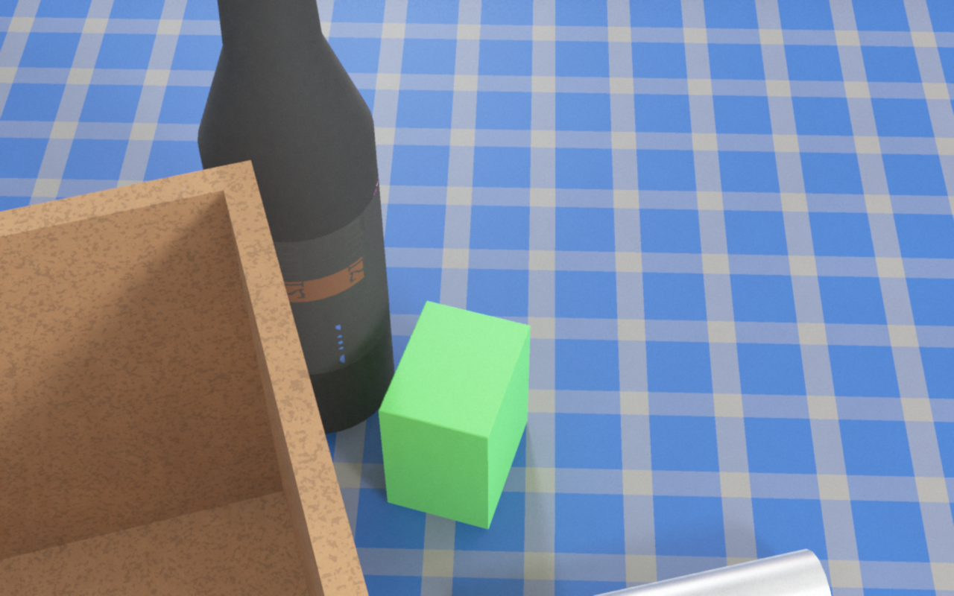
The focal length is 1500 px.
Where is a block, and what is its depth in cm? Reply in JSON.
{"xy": [455, 413], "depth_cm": 52.7}
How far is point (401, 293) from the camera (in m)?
0.643
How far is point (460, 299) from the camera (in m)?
0.640
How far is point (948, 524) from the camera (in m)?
0.568
